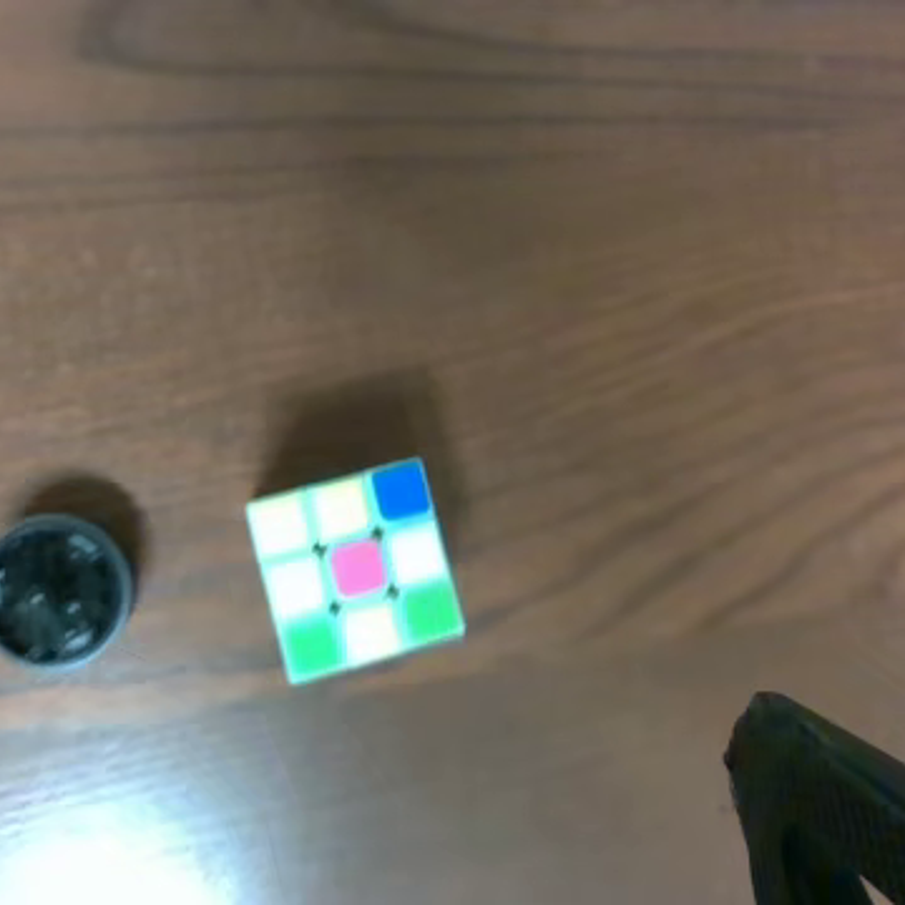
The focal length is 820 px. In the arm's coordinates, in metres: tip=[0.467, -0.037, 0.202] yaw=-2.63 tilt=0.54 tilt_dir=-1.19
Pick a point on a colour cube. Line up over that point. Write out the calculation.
Colour cube: at (355, 571)
Spot straight below the gripper: (301, 615)
Offset right in the image ≈ 0.016 m
Offset up in the image ≈ 0.014 m
Image right, in the arm's axes = (cos(yaw), sin(yaw)) = (cos(-2.63), sin(-2.63)) = (-0.872, -0.490)
Image up, in the arm's axes = (-sin(yaw), cos(yaw)) = (0.490, -0.872)
Move = offset right × image right + offset up × image up = 0.016 × (-0.872, -0.490) + 0.014 × (0.490, -0.872) = (-0.007, -0.020) m
Target = tip + move = (0.467, -0.037) + (-0.007, -0.020) = (0.460, -0.057) m
Length of the move = √((-0.007)² + (-0.020)²) = 0.021 m
Lined up already (within 0.02 m)? 0.021 ≥ 0.02, so no
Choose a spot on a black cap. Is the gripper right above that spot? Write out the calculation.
Black cap: at (59, 594)
Spot straight below the gripper: (301, 615)
Offset right in the image ≈ -0.080 m
Offset up in the image ≈ 0.004 m
Image right, in the arm's axes = (cos(yaw), sin(yaw)) = (cos(-2.63), sin(-2.63)) = (-0.872, -0.490)
Image up, in the arm's axes = (-sin(yaw), cos(yaw)) = (0.490, -0.872)
Move = offset right × image right + offset up × image up = -0.080 × (-0.872, -0.490) + 0.004 × (0.490, -0.872) = (0.072, 0.036) m
Target = tip + move = (0.467, -0.037) + (0.072, 0.036) = (0.539, -0.001) m
Length of the move = √(0.072² + 0.036²) = 0.080 m
Lined up (within 0.02 m)? 0.080 ≥ 0.02, so no
